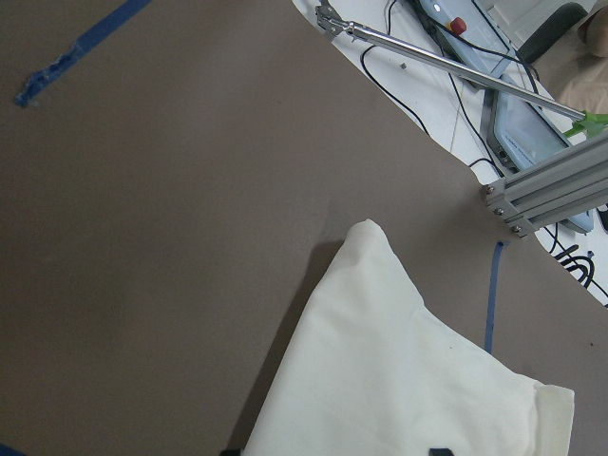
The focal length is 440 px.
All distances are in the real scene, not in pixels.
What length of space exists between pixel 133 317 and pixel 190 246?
0.054 meters

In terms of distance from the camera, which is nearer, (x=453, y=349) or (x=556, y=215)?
(x=453, y=349)

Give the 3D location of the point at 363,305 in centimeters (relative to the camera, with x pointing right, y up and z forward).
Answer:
(4.0, -5.0, 29.7)

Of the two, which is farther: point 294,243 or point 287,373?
point 294,243

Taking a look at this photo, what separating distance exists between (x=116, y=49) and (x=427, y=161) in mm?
299

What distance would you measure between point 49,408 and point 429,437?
0.824 feet

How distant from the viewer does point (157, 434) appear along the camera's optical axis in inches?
8.58

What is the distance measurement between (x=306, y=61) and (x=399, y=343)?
9.93 inches

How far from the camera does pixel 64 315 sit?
0.698 ft

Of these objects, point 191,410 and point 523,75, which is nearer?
point 191,410

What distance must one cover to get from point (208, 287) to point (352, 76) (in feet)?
0.873

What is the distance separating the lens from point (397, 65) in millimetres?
694

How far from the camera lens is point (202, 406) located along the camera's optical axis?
0.773 feet

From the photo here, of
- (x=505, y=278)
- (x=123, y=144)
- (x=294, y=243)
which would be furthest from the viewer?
(x=505, y=278)

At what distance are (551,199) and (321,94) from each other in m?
0.254

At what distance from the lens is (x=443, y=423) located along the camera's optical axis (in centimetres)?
33.5

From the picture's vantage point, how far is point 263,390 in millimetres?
260

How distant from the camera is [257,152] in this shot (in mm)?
322

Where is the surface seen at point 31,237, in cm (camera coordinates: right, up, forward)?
(-13.4, -0.3, 21.7)

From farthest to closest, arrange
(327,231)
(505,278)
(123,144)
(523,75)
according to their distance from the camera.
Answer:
(523,75) → (505,278) → (327,231) → (123,144)

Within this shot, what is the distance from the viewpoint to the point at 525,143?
2.701 feet

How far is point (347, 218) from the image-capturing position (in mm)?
355

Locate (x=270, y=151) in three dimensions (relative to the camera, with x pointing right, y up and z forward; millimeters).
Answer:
(-26, 59, 329)
